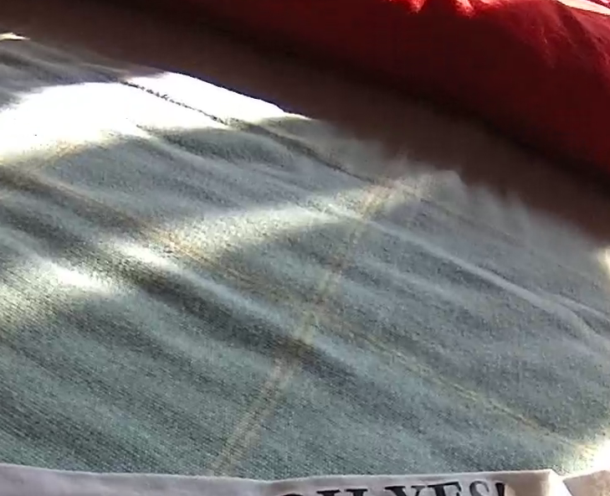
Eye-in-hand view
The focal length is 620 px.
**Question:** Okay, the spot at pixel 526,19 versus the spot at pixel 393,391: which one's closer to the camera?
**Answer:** spot at pixel 393,391

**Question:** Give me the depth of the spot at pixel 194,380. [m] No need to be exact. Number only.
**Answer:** 0.26

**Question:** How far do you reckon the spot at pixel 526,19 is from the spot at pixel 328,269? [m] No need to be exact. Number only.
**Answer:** 0.34

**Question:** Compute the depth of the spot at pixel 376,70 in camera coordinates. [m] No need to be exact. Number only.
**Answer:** 0.54

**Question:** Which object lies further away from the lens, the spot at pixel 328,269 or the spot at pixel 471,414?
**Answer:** spot at pixel 328,269

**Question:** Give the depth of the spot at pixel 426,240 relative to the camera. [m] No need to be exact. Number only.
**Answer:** 0.42

